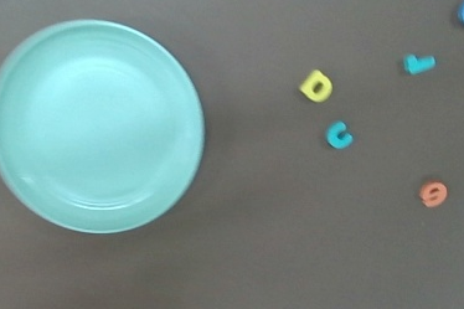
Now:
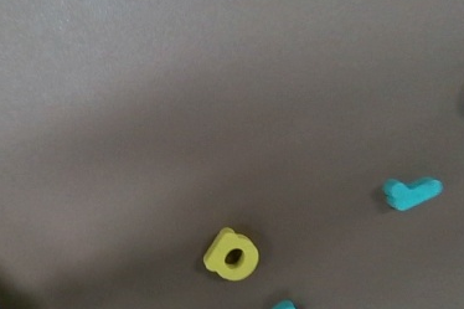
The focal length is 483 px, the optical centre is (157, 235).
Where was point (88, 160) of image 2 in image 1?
[252, 18]
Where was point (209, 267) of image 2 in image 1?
[302, 90]
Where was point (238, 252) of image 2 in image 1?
[321, 84]
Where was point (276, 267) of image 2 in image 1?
[339, 98]
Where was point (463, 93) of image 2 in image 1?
[453, 10]
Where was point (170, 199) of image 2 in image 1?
[290, 47]
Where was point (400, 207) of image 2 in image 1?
[411, 71]
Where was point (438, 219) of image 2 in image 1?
[430, 82]
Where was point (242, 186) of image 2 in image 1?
[329, 46]
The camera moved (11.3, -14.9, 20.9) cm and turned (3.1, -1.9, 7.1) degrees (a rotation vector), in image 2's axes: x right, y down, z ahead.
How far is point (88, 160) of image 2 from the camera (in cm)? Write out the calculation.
Match in image 1: (252, 18)
Lens distortion: small
With the camera's turn undone = (252, 18) rotated by (-3.1, 1.9, -7.1) degrees = (241, 37)
Parallax in x = 241 - 88 = 153 px
Pixels from centre = 241 - 157 = 84 px
Depth = (focal length * move right - pixels from centre * move ahead) / parallax = (483 * 11.3 - 84 * 20.9) / 153 = (5457.9 - 1755.6) / 153 = 3702.3 / 153 = 24.2 cm
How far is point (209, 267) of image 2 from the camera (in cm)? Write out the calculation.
Match in image 1: (302, 90)
Lens distortion: small
With the camera's turn undone = (302, 90) rotated by (-3.1, 1.9, -7.1) degrees = (300, 99)
Parallax in y = 99 - 267 = -168 px
Pixels from centre = 99 - 235 = -136 px
Depth = (focal length * move down - pixels from centre * move ahead) / parallax = (483 * (-14.9) - (-136) * 20.9) / (-168) = (-7196.7 - (-2842.4)) / (-168) = -4354.3 / (-168) = 25.9 cm
